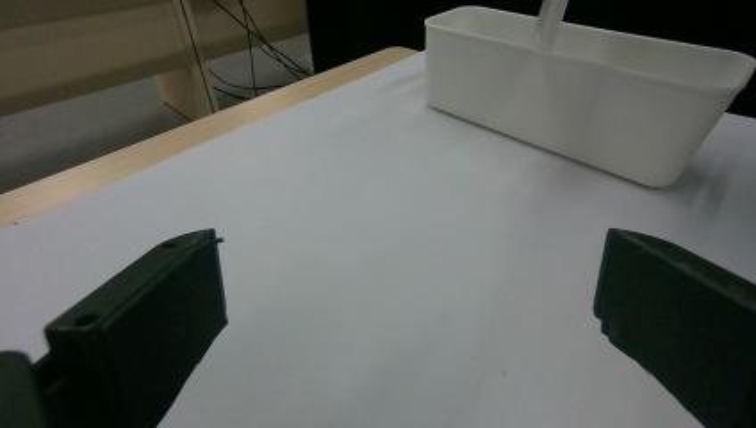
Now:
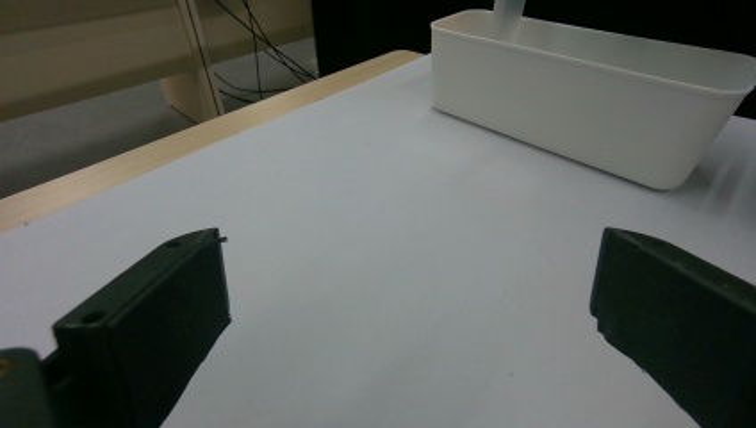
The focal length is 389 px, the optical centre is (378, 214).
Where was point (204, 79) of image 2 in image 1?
[198, 76]
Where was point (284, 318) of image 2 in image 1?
[278, 318]
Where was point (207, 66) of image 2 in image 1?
[201, 63]
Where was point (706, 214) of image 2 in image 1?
[700, 212]
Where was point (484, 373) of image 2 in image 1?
[479, 372]
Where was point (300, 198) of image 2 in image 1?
[294, 197]
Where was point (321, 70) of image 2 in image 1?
[316, 66]
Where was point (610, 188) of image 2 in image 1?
[605, 185]
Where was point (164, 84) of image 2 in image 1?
[158, 81]
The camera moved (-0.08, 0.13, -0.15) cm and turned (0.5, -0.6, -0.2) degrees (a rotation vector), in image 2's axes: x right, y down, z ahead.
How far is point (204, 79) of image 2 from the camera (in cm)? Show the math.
In image 1: (198, 76)
Lens distortion: small
Without the rotation = (198, 76) rotated by (-0.5, 0.6, 0.2) degrees = (204, 80)
Disparity in y = 80 − 79 = 1 px, too small to triangulate
Depth ≈ 160.6 cm
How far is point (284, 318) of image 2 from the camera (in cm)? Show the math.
In image 1: (278, 318)
Lens distortion: small
Without the rotation = (278, 318) rotated by (-0.5, 0.6, 0.2) degrees = (282, 321)
Disparity in y = 321 − 318 = 3 px, too small to triangulate
Depth ≈ 24.5 cm
